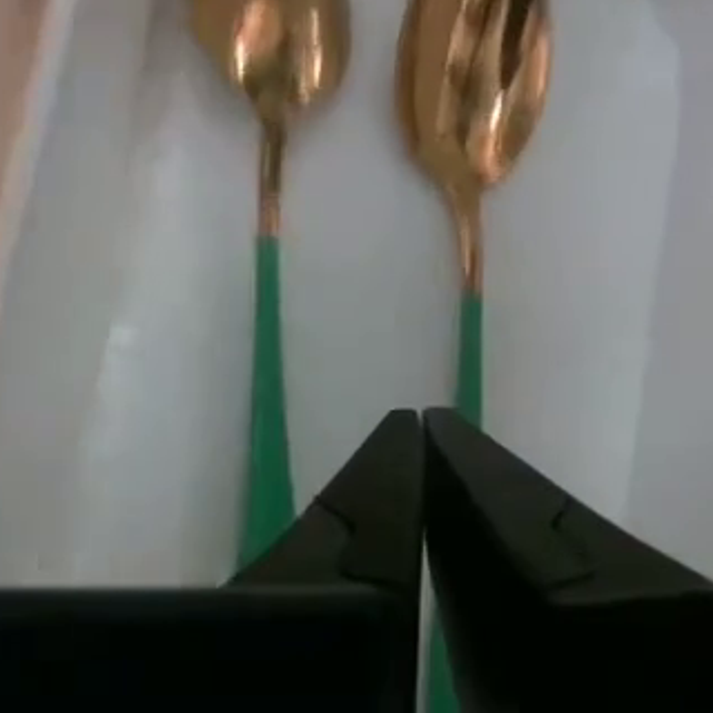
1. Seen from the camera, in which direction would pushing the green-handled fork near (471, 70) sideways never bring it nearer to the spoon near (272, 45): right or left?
right
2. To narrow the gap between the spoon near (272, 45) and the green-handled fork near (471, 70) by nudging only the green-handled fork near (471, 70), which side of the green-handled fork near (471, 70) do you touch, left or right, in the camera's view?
right
